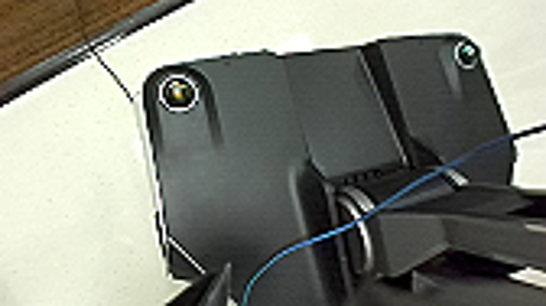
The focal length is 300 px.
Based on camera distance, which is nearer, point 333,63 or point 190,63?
point 190,63

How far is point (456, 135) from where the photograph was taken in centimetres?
53.2

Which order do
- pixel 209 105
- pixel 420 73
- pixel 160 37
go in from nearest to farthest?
1. pixel 209 105
2. pixel 420 73
3. pixel 160 37

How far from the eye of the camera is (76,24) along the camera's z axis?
664 mm

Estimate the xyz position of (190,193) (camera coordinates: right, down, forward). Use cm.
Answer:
(-11.3, 5.5, 40.2)

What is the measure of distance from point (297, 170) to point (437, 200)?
0.181 metres

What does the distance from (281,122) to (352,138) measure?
0.142 m

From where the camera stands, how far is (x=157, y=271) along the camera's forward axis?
673mm

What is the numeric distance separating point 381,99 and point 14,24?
78.3 centimetres

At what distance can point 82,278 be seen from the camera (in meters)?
0.640

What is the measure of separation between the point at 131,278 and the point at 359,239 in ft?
1.797

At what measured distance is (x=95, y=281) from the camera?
64.5 centimetres

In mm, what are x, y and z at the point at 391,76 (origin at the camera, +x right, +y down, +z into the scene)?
(210, -135, 521)

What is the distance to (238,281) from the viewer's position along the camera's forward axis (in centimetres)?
38.2

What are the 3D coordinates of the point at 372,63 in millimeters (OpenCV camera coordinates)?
(185, -167, 549)

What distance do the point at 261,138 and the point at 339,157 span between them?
14.2 cm

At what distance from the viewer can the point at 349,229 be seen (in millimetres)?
366

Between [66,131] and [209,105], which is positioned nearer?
[209,105]

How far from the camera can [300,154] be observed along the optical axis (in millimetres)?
443

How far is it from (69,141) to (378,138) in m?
0.647

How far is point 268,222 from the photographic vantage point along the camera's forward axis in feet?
1.336

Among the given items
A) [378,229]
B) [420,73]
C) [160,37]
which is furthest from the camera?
[160,37]
